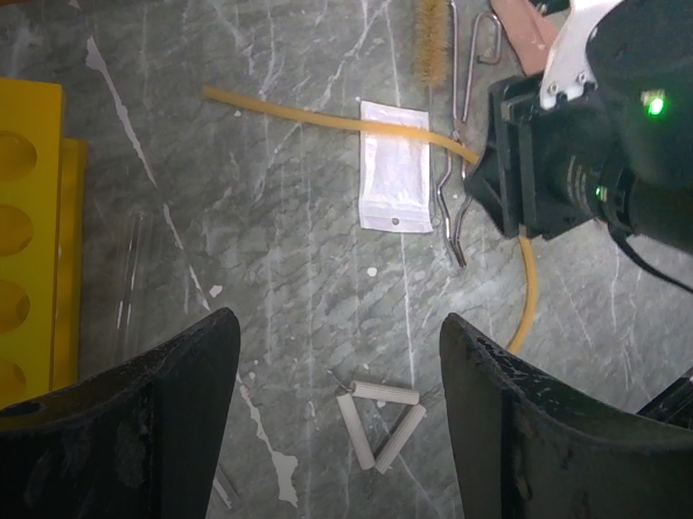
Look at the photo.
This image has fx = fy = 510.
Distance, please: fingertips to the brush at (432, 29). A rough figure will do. 13 in.
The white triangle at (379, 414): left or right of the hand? Right.
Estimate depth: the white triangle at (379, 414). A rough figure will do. 14 in.
